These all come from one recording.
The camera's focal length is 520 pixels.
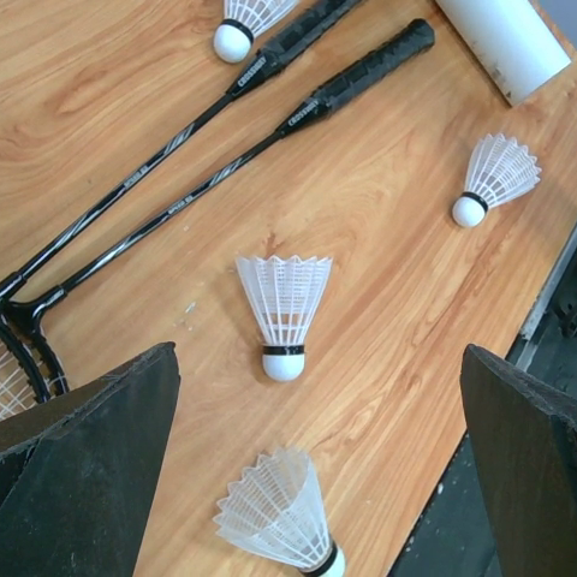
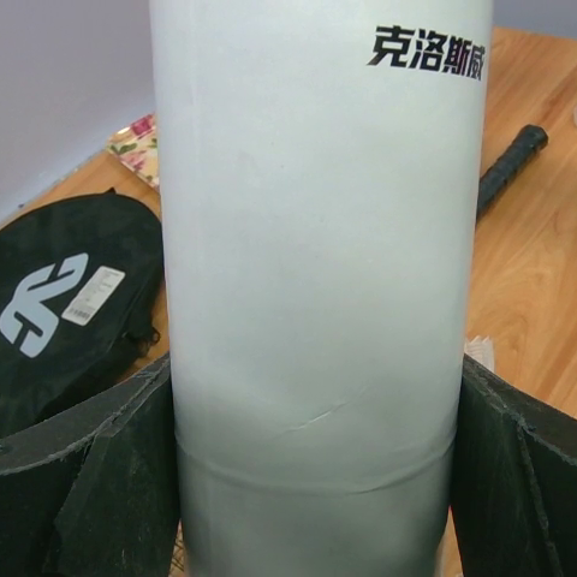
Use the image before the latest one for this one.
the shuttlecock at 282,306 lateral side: Left.
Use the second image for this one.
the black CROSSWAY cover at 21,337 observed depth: 46.3 centimetres.
